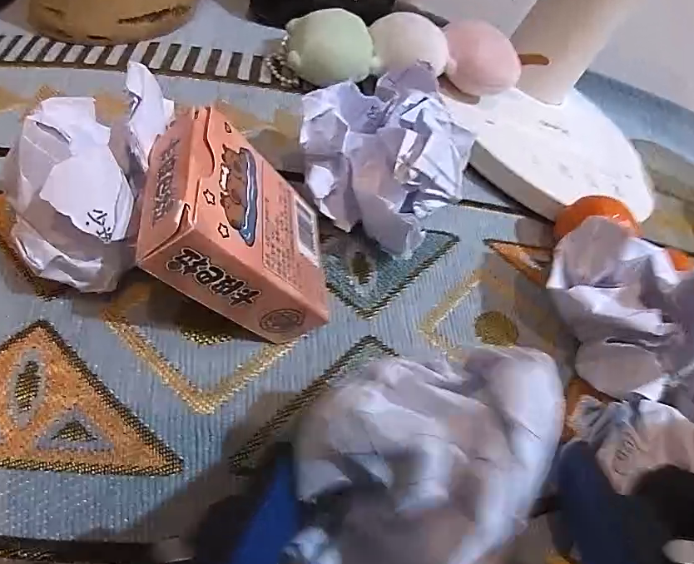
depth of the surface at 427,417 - 9.7 centimeters
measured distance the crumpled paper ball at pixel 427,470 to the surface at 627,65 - 39.2 centimeters
